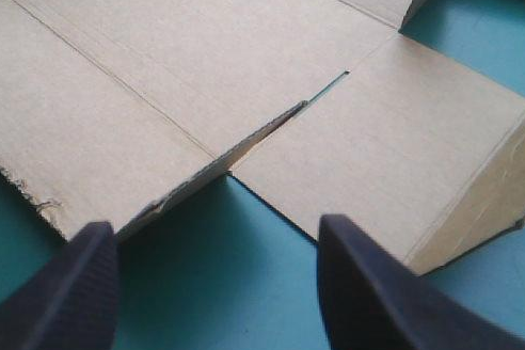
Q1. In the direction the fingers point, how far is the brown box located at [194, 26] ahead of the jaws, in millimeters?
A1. Along the tool axis, the brown box located at [194, 26] sits beyond the tool tip by 288 mm.

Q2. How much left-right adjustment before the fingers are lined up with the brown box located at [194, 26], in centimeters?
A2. To line the gripper up with the brown box located at [194, 26], it needs to move 1.1 cm left.

